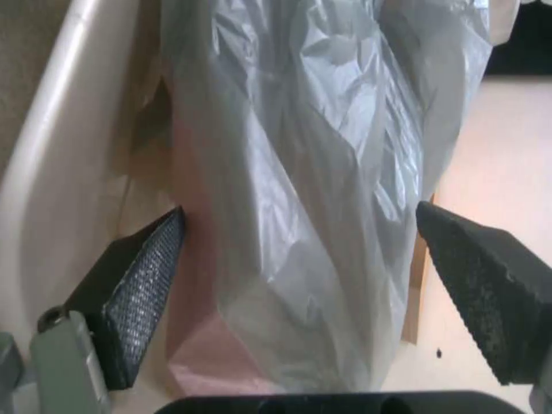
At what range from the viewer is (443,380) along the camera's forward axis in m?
0.49

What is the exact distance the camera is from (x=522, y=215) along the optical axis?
20.16 inches

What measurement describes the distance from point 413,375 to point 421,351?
0.122 feet

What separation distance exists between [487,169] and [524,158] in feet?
0.20

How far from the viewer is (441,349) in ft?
1.65

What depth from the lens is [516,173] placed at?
538 millimetres

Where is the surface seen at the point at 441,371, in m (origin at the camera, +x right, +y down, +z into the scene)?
(0.300, 0.222, 0.494)

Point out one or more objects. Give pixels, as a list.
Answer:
- can (40, 190)
- bag (322, 173)

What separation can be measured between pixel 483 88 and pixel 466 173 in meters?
0.17

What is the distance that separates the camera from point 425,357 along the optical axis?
20.08 inches

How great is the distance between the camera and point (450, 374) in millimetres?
487

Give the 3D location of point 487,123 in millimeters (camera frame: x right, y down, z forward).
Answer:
(461, -137, 592)

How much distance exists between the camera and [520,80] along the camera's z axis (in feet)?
1.93

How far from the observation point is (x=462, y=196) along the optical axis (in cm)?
56.9

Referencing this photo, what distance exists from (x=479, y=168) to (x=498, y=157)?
3.8 centimetres
